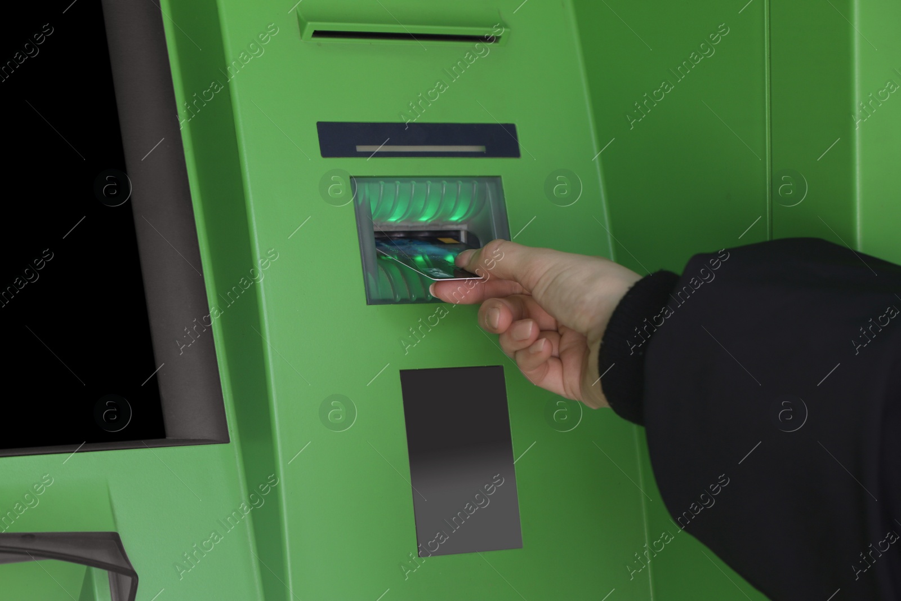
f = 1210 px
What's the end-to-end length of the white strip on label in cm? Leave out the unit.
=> 7.0
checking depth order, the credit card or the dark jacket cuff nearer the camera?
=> dark jacket cuff
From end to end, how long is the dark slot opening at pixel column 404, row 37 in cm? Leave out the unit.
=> 10.4
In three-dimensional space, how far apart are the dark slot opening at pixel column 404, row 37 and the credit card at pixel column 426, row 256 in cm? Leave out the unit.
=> 12.7
